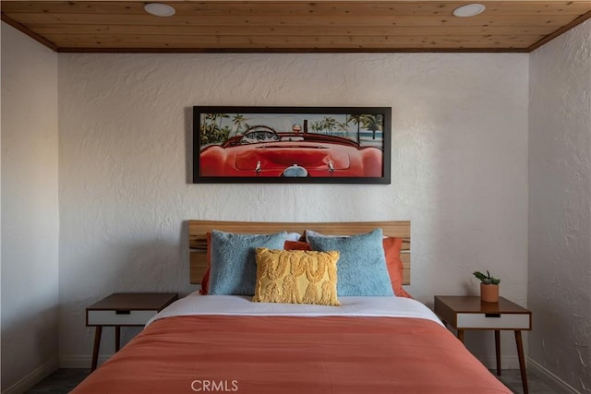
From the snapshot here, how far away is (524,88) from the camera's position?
9.64 ft

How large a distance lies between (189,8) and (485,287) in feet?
8.18

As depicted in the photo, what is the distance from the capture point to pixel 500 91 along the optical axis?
2941mm

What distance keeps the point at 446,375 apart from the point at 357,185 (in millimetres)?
1720

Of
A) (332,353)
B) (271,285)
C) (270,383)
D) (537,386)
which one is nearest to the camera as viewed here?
(270,383)

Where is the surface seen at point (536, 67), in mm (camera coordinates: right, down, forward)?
(1690, -905, 2844)

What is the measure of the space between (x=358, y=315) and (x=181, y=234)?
151 centimetres

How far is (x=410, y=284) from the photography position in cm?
295

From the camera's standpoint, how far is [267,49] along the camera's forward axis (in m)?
2.92

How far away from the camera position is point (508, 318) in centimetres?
246

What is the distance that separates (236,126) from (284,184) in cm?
54

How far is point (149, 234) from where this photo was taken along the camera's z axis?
2.96 m

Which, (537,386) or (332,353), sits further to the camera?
(537,386)

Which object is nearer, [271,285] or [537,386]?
[271,285]

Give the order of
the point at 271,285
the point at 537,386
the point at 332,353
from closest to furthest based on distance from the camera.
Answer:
the point at 332,353, the point at 271,285, the point at 537,386

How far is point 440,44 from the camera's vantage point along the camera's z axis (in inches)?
112

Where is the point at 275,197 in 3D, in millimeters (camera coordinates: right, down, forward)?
(-144, 0, 2957)

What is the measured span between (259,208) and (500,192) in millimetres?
1745

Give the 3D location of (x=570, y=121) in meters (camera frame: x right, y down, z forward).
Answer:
(1.69, -0.47, 2.50)

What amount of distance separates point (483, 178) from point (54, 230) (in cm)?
311

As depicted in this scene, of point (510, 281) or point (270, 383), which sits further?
point (510, 281)

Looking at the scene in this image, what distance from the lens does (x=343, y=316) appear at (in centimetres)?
201

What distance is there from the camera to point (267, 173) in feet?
9.61
